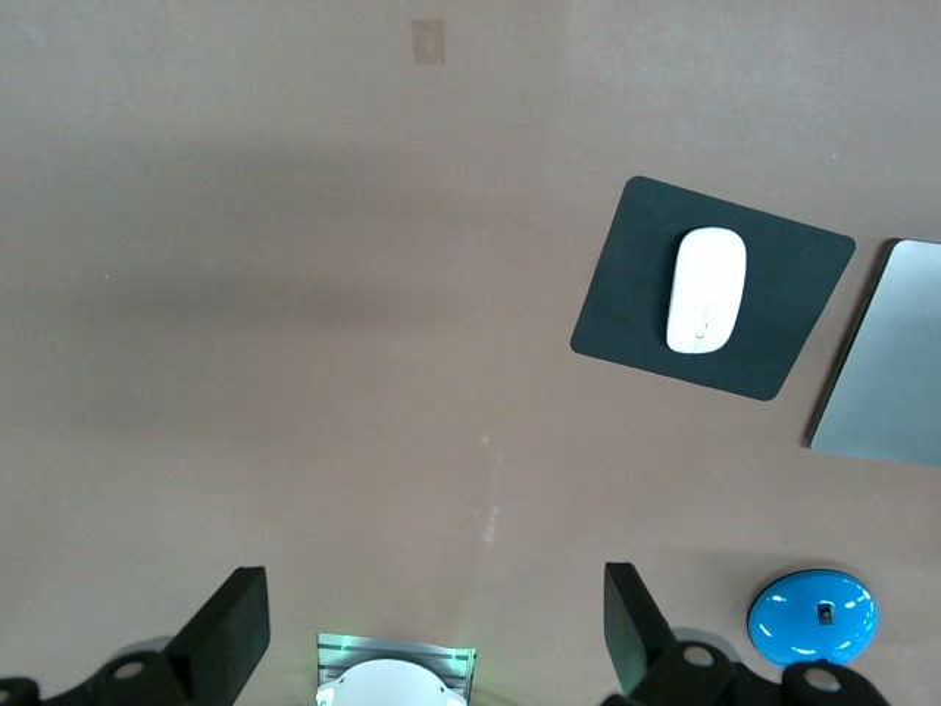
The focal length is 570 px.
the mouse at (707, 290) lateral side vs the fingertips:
right
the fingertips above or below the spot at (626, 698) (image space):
above
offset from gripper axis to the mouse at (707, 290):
20.3 centimetres to the right, 9.2 centimetres up
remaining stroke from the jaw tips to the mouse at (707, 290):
31.6 centimetres
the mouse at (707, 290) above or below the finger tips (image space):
above
